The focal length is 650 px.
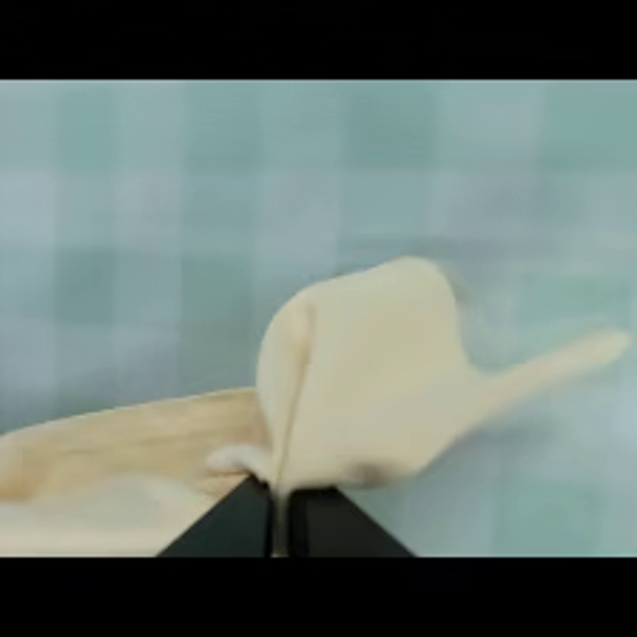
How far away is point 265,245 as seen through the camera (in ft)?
0.978

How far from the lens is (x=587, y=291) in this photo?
251 mm

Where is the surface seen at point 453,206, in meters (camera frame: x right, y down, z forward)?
(0.072, -0.060, 0.266)

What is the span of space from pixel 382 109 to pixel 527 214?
0.242 feet

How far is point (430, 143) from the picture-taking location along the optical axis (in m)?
0.266

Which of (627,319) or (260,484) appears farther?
(627,319)

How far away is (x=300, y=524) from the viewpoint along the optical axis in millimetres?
168

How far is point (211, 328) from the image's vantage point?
31.2 cm

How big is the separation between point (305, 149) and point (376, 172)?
0.112ft

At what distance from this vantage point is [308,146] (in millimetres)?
285

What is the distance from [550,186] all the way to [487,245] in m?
0.031

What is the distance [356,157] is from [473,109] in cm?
5.0

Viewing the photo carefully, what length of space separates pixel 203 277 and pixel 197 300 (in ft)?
0.037

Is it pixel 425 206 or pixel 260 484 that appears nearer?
pixel 260 484

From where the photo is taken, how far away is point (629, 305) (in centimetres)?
24.6

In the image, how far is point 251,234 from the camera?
30.0 cm

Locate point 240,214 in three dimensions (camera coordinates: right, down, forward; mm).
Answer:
(-17, -64, 301)

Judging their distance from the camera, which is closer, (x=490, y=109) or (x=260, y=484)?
(x=260, y=484)

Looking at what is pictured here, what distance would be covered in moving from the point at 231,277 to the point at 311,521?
6.85 inches

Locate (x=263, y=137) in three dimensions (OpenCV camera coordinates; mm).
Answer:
(-6, -97, 293)

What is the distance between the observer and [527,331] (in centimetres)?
26.4
